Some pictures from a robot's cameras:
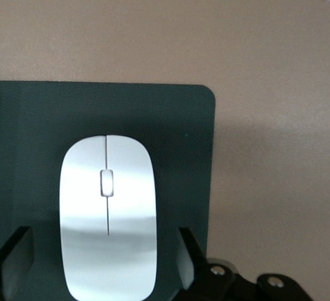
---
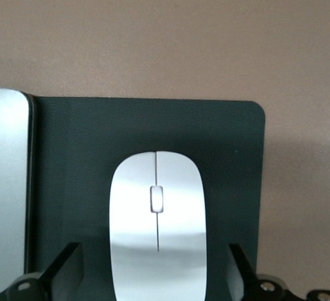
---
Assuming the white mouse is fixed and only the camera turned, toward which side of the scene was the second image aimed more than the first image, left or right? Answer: Left
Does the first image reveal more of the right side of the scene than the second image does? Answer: Yes
